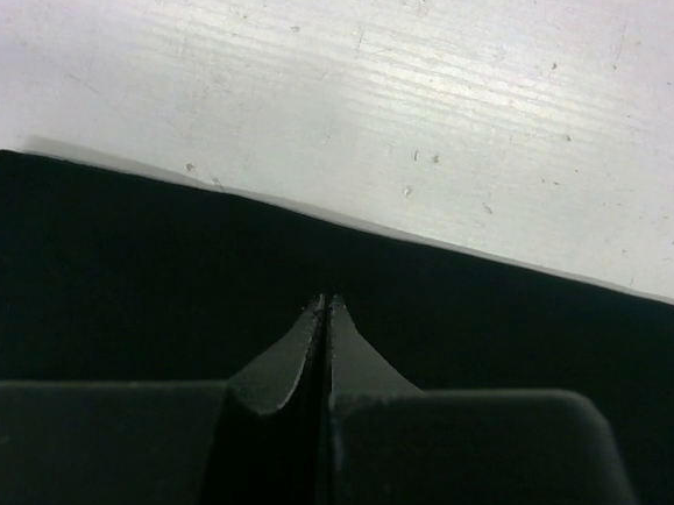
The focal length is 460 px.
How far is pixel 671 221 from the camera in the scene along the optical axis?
18.5 cm

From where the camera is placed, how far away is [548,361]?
7.95 inches

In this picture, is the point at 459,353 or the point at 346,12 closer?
the point at 346,12

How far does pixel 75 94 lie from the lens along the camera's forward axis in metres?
0.17

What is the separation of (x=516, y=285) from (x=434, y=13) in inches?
4.44

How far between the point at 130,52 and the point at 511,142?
14.6cm

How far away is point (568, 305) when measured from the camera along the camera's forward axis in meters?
0.19

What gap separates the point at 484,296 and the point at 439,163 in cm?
6.1

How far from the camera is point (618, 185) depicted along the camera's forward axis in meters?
0.18

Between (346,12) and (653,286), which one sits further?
(653,286)

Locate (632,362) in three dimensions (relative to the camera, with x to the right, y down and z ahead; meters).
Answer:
(0.135, 0.050, 0.202)

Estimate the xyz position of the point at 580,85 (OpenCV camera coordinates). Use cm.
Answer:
(9.3, -6.4, 16.9)

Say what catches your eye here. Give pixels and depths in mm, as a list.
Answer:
- flat cloth (143, 272): 185 mm

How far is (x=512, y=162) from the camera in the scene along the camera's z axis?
177 mm

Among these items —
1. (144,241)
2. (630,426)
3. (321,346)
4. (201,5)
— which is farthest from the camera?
(630,426)

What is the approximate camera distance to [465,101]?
17.0 centimetres

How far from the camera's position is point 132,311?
7.45 inches

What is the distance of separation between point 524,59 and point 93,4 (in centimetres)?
15.6
